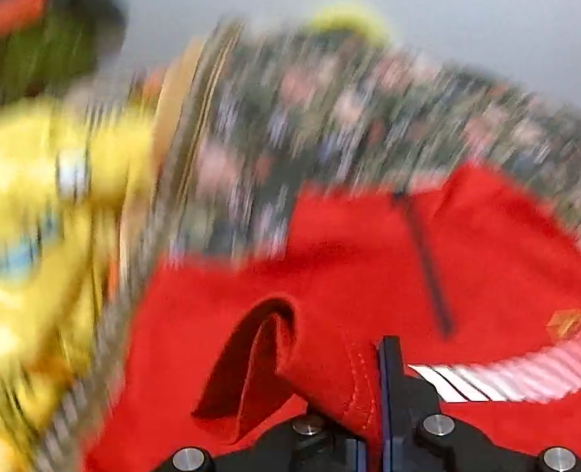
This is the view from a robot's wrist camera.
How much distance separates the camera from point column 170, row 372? 28 centimetres.
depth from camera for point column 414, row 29 109 centimetres.
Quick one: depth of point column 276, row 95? 42 centimetres.
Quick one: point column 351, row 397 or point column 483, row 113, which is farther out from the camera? Point column 483, row 113.
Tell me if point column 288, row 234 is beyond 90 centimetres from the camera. No.
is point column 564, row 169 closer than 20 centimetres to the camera No.
